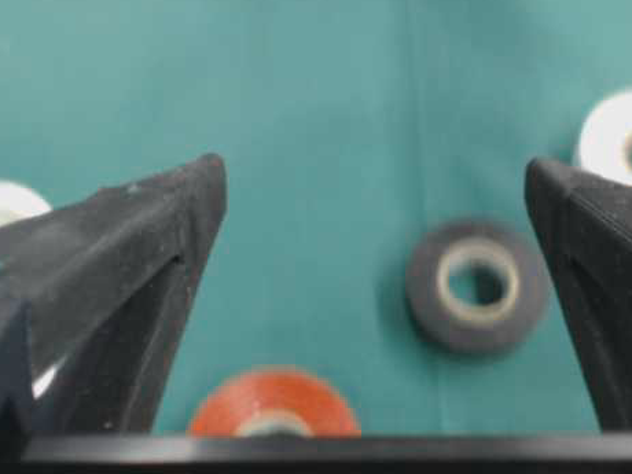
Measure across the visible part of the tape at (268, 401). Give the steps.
Actual size ≈ 6.1 cm
Edges: (204, 403), (346, 403)
Size in the image = 346 - 204 = 142 px
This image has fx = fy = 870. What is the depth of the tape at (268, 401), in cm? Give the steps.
Distance = focal length * actual size / size in the image = 870 * 6.1 / 142 = 37.4 cm
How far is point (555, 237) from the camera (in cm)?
15.0
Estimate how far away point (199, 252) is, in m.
0.149
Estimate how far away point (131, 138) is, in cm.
45.4
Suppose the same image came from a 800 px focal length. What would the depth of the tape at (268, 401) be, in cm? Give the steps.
Distance = focal length * actual size / size in the image = 800 * 6.1 / 142 = 34.4 cm
